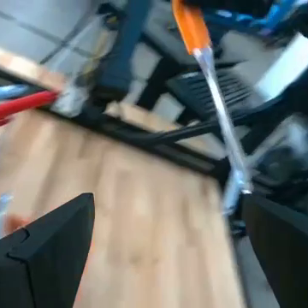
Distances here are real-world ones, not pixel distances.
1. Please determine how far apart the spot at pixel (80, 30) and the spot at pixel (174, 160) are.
285.7 centimeters
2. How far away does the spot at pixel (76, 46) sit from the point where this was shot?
272.0 centimeters
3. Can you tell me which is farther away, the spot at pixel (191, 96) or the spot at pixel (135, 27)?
the spot at pixel (191, 96)
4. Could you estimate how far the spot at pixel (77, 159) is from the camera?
55.5 centimeters
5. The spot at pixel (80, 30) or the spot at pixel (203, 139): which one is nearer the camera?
the spot at pixel (203, 139)
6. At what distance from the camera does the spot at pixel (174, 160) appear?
70.1 centimeters
